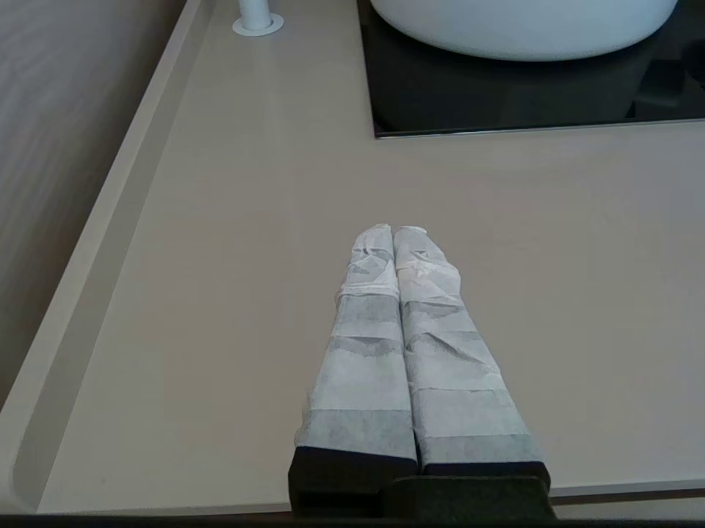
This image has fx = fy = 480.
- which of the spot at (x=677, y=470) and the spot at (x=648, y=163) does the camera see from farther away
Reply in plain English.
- I'd go with the spot at (x=648, y=163).
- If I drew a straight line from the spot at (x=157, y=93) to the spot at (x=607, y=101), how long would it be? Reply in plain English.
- ~39 cm
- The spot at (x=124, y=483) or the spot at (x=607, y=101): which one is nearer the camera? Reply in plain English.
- That would be the spot at (x=124, y=483).
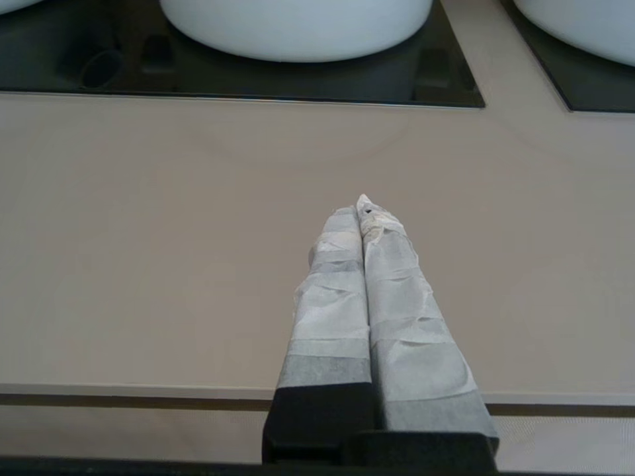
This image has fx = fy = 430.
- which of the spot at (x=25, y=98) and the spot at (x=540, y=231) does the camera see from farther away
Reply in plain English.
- I'd go with the spot at (x=25, y=98).
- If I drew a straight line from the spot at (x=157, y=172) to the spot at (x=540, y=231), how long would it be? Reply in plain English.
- ~27 cm
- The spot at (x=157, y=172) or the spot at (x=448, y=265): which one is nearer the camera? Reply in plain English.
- That would be the spot at (x=448, y=265).
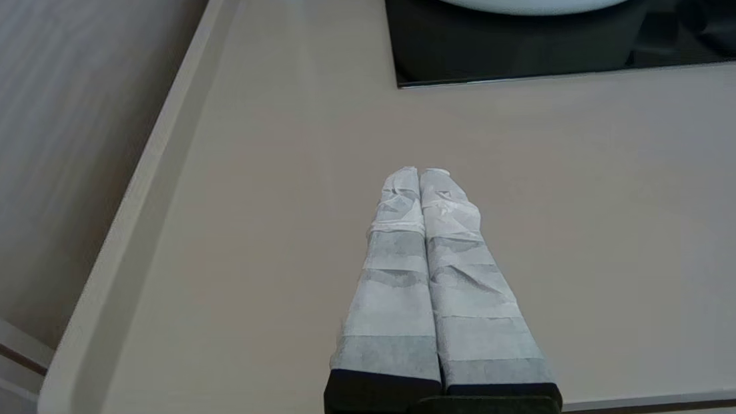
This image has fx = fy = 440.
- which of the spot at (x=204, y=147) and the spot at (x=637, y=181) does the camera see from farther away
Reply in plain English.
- I'd go with the spot at (x=204, y=147).
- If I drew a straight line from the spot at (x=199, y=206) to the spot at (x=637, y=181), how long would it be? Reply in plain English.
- ~32 cm
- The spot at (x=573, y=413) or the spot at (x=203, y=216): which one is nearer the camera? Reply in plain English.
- That would be the spot at (x=573, y=413).
